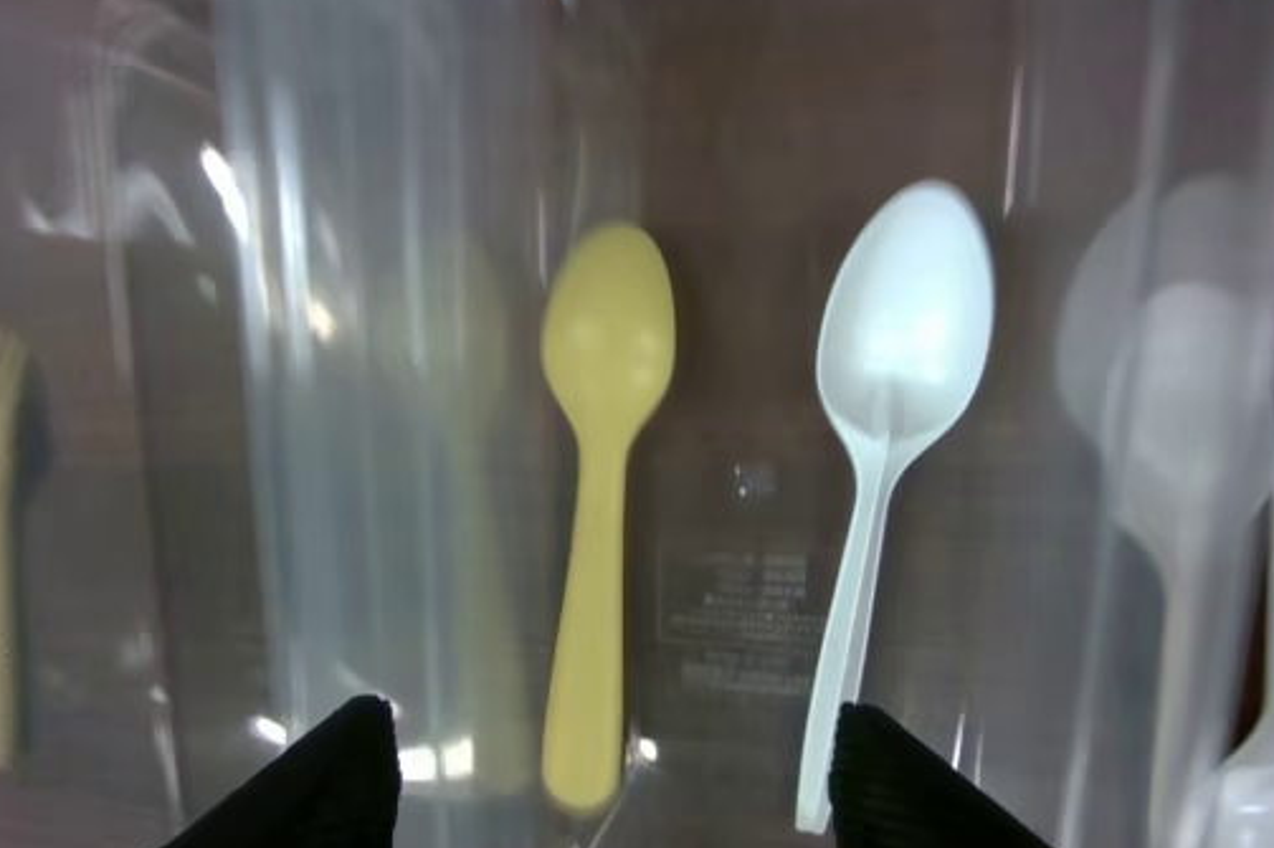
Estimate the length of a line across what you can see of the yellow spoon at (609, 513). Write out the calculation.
True size ≈ 15.8 cm
Endpoints: (609, 226), (609, 798)
Apparent size = 798 − 226 = 572 px
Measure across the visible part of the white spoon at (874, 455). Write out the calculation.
True size ≈ 14.6 cm
Endpoints: (803, 742), (943, 182)
Apparent size = √((943 − 803)² + (742 − 182)²) = 577 px
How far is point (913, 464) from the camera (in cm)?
20.4
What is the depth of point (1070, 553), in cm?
20.0
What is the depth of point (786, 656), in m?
0.219
